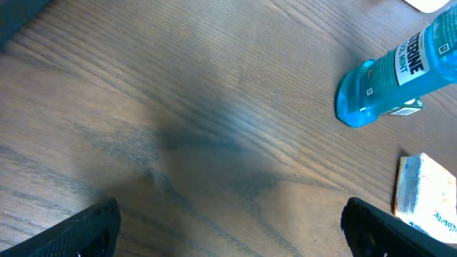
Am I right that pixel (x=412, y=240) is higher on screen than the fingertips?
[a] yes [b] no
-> [b] no
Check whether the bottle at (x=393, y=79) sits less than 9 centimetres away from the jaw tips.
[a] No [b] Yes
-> [a] No
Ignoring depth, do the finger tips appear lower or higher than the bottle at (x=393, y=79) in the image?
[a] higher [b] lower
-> [b] lower
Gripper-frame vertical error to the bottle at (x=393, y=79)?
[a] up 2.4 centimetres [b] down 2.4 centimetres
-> [a] up 2.4 centimetres
